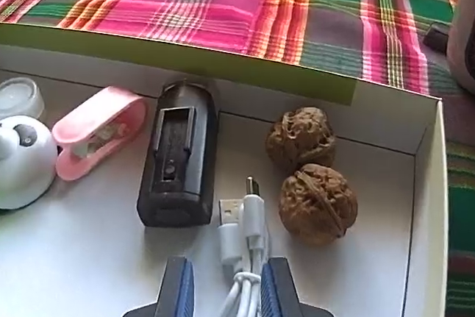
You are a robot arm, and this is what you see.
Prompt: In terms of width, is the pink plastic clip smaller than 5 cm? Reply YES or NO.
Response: YES.

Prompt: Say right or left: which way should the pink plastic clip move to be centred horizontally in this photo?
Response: Right.

